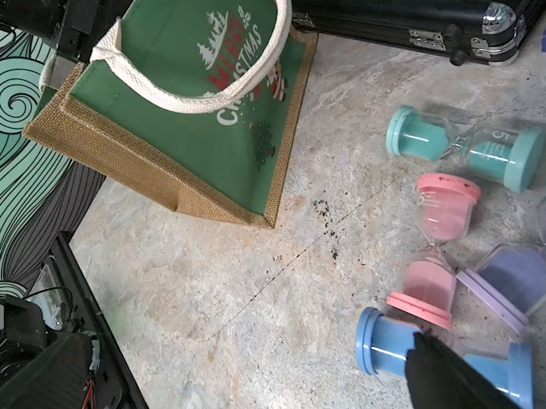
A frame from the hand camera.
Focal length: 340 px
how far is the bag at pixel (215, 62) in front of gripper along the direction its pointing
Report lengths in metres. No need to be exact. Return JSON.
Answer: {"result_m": 0.25}
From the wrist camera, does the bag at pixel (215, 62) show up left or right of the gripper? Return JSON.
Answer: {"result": "left"}
